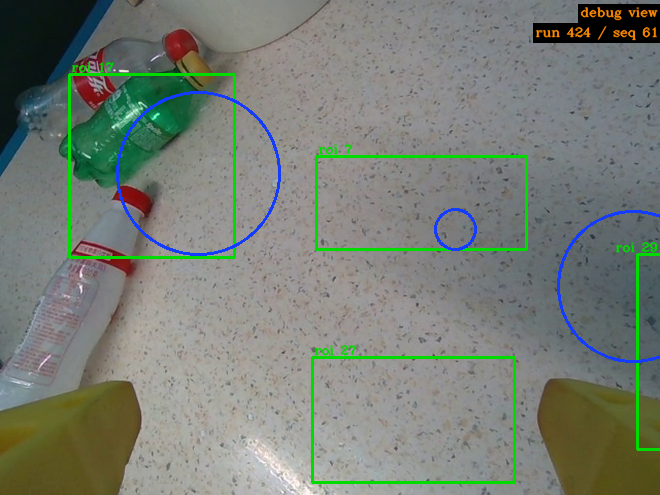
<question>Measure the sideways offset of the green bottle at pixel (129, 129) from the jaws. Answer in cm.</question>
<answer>Close to 19 centimetres to the left.</answer>
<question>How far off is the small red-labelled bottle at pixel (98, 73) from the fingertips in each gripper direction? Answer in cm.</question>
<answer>That's 24 centimetres to the left, 6 centimetres up and 37 centimetres forward.</answer>
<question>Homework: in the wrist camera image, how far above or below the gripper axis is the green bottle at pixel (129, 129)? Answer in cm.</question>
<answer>I'd say 1 centimetre up.</answer>
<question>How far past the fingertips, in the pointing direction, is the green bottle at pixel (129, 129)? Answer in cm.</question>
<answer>Around 31 centimetres to go.</answer>
